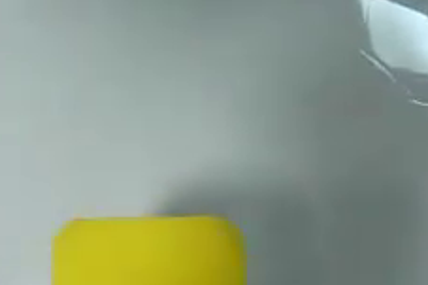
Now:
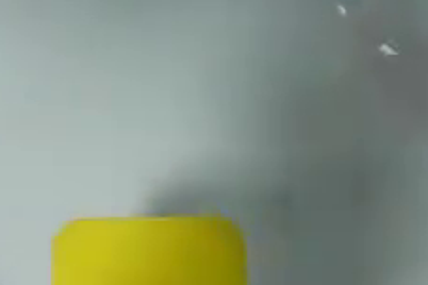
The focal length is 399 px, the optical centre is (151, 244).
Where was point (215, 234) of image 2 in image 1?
moved
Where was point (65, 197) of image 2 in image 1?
[6, 205]
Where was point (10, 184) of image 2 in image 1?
out of view
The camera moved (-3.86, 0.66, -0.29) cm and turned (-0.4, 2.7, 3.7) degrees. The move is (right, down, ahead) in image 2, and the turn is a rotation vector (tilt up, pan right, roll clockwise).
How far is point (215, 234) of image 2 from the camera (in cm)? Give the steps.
In image 1: it moved, so can't triangulate
Estimated depth ≈ 9.3 cm
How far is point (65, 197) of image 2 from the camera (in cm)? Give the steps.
In image 1: (6, 205)
Lens distortion: too large to triangulate
Estimated depth ≈ 17.9 cm
